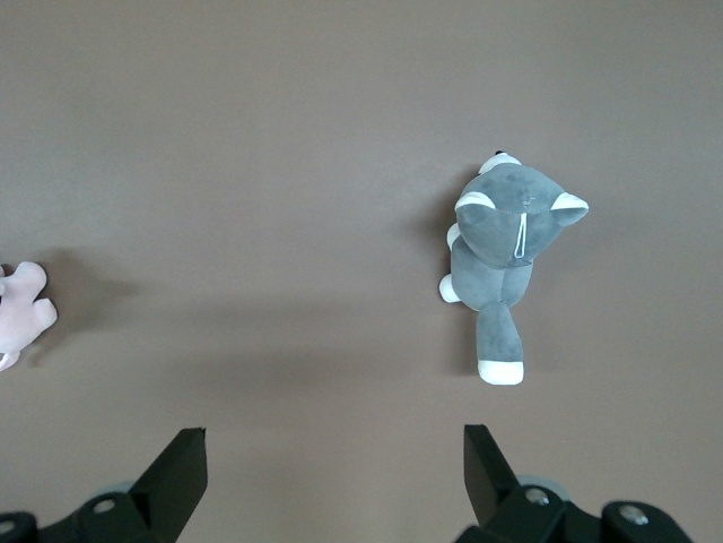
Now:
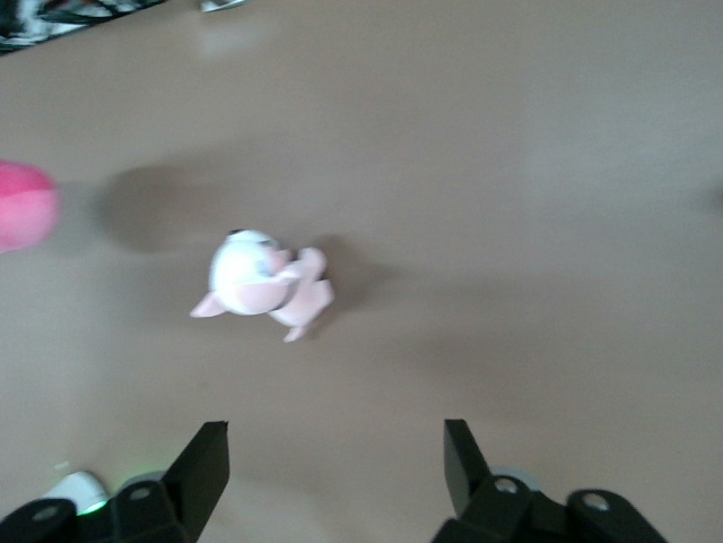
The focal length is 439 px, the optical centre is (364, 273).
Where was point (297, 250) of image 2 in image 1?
[15, 265]
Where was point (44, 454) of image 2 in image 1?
out of view
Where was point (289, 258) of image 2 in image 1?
[0, 274]
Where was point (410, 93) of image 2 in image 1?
[147, 107]
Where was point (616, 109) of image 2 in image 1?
[331, 147]
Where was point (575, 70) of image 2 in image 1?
[298, 109]
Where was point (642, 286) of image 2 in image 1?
[354, 300]
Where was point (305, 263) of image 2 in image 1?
[17, 278]
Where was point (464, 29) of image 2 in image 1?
[201, 55]
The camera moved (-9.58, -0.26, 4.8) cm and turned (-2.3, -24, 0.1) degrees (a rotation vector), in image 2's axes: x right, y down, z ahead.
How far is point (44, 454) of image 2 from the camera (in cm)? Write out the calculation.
Same point in image 1: out of view, so can't triangulate
Depth by eye ≈ 107.8 cm
